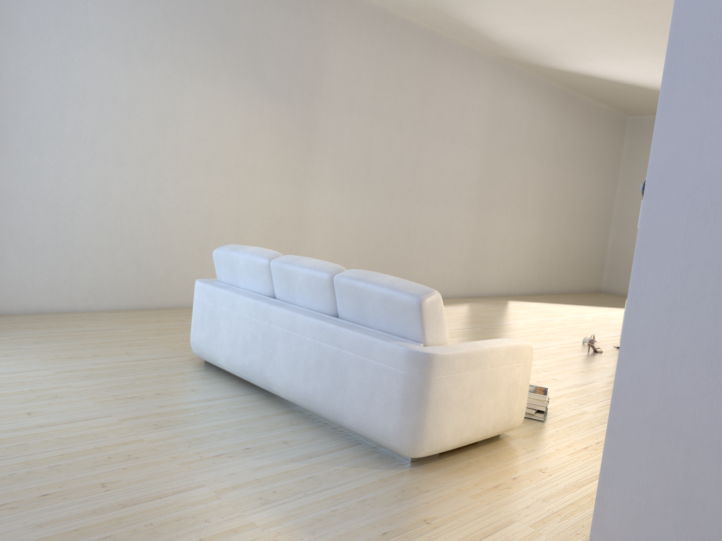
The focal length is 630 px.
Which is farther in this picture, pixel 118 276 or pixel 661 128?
pixel 118 276

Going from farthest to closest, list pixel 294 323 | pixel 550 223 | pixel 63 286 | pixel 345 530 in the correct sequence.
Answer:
pixel 550 223
pixel 63 286
pixel 294 323
pixel 345 530

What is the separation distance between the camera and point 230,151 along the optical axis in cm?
630

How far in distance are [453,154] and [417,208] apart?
1.02m

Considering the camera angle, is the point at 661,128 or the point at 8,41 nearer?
the point at 661,128

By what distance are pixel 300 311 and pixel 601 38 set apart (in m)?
6.20

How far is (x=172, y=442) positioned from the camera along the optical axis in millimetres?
2927

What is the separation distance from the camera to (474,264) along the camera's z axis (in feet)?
31.4

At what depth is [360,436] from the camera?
10.7 ft

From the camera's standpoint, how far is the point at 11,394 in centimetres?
331

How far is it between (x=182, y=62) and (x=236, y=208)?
1.49 metres

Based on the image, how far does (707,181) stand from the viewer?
2.00 m

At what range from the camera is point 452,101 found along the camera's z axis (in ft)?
28.2

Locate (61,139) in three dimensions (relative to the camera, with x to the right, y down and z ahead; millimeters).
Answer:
(-2478, -1083, 5176)

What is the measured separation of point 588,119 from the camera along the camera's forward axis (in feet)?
37.3

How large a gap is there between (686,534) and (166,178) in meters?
5.09

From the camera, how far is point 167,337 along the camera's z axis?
4919 millimetres

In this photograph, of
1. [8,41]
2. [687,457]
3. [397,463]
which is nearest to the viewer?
[687,457]

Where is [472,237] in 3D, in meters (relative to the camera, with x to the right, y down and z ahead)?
(1.67, -0.49, 9.42)

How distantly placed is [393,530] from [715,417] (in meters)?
1.19

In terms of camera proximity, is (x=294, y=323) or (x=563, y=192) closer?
(x=294, y=323)

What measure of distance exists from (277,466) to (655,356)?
64.5 inches

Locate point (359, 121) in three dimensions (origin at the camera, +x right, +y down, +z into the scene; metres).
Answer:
(-0.02, -1.78, 7.46)
